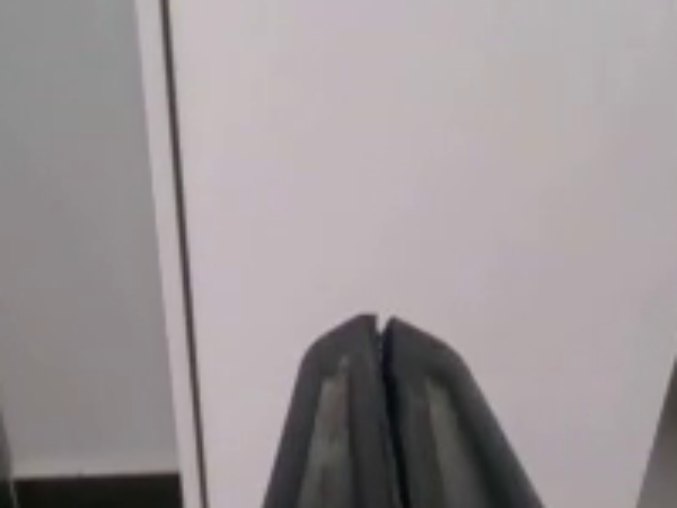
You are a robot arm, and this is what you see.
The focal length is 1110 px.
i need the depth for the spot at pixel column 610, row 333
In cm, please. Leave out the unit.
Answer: 54.9
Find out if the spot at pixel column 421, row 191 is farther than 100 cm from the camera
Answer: nope
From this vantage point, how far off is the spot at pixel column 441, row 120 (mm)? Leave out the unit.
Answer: 484
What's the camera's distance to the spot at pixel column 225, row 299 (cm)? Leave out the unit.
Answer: 52.1
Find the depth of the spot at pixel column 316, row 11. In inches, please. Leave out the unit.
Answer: 17.9
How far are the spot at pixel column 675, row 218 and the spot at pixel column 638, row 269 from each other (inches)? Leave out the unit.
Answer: 1.1
